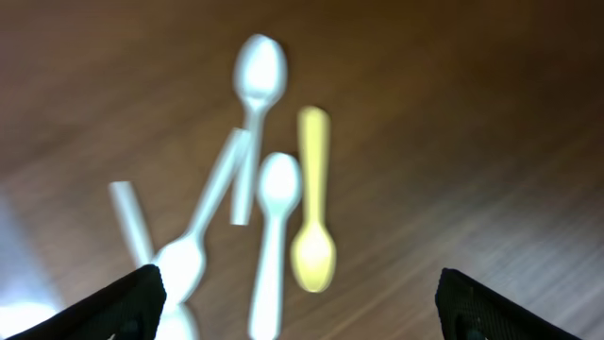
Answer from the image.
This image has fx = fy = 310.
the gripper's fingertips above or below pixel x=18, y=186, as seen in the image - below
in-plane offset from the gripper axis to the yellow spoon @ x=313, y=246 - right: 0.5 in, down: 4.0 in
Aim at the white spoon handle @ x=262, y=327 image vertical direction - down
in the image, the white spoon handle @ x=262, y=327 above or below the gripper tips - below
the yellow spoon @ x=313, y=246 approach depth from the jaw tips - 5.6 in
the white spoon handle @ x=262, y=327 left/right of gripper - left
